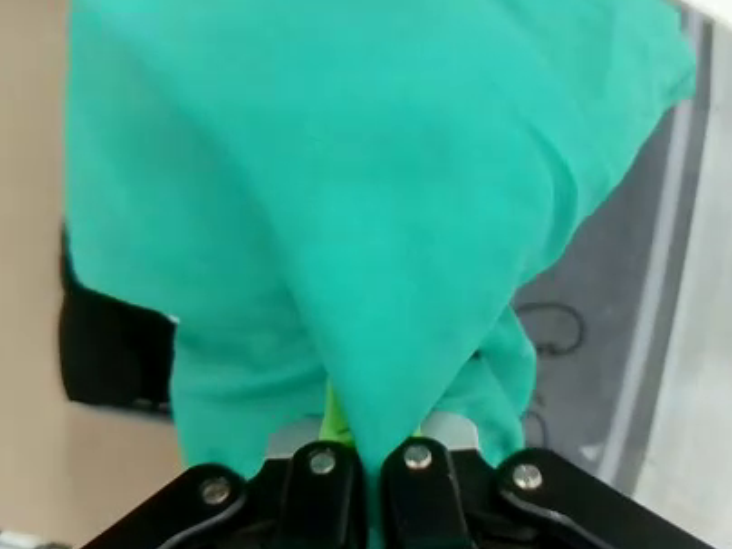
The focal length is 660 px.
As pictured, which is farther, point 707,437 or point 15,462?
point 707,437

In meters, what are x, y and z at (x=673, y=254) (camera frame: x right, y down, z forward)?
(0.842, -0.047, 1.686)

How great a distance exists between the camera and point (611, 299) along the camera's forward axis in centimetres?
168.3

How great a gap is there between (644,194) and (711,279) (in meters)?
0.304

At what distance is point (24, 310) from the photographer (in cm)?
51.5

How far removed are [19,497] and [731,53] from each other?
1.899 meters

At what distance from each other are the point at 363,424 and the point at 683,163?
72.45 inches

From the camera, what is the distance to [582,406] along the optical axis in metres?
1.678

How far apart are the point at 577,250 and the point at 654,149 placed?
38.5 cm

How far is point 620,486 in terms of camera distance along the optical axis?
5.584 ft

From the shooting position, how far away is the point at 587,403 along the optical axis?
168.1 centimetres

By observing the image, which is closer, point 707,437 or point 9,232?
point 9,232

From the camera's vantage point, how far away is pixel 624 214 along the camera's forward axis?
1680 millimetres

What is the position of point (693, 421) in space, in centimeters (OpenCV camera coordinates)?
(81.7, 38.0, 150.1)

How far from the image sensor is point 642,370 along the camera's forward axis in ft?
5.560

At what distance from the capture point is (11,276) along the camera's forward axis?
1.674 feet

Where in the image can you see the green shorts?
(357,162)
